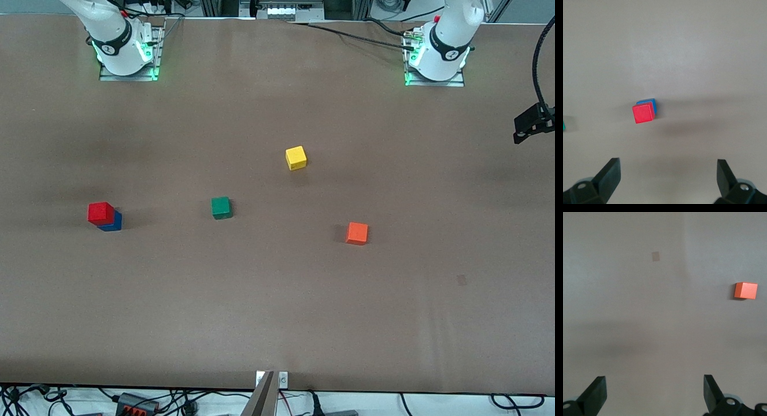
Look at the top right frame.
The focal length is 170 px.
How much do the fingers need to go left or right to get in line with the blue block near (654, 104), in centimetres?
left: 7.0 cm
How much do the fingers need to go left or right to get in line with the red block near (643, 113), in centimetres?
left: 8.9 cm
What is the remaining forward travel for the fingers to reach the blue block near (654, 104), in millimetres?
~361 mm
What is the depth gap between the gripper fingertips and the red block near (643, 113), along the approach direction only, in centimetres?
~29.3 cm
